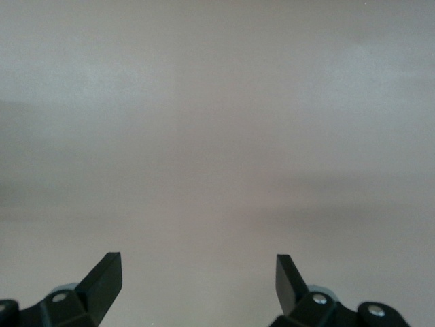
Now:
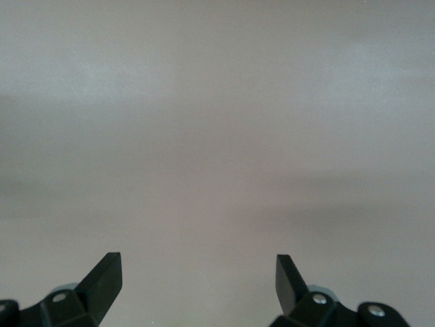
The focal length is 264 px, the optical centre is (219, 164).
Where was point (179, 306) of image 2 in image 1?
[179, 306]
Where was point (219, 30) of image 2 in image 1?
[220, 32]
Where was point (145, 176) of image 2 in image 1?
[145, 177]
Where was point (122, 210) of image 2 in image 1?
[122, 210]
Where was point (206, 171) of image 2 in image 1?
[206, 172]
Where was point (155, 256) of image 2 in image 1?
[155, 257]
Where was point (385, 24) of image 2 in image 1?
[385, 25]
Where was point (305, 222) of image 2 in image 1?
[305, 223]
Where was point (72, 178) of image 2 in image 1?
[72, 179]
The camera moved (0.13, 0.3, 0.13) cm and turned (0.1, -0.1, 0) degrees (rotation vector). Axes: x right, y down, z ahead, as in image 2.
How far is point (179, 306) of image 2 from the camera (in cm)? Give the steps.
Match in image 1: (179, 306)
Lens distortion: small
With the camera's turn undone = (179, 306) rotated by (-0.1, 0.1, 0) degrees = (179, 307)
Parallax in y = 307 - 306 = 1 px, too small to triangulate
Depth ≈ 57.5 cm
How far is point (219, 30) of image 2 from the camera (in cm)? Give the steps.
Match in image 1: (220, 32)
Lens distortion: small
With the camera's turn undone = (220, 32) rotated by (-0.1, 0.1, 0) degrees = (220, 33)
Parallax in y = 33 - 30 = 3 px, too small to triangulate
Depth ≈ 49.9 cm
